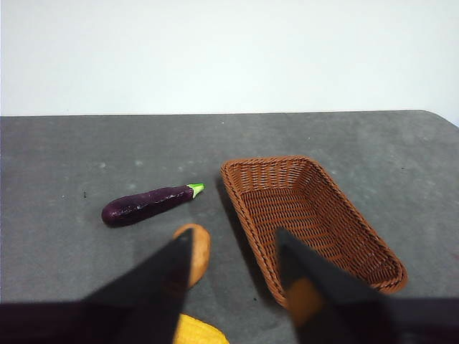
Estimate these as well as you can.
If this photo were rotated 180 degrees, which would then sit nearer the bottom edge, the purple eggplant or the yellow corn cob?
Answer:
the purple eggplant
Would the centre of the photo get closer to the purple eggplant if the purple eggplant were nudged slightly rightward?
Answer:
yes
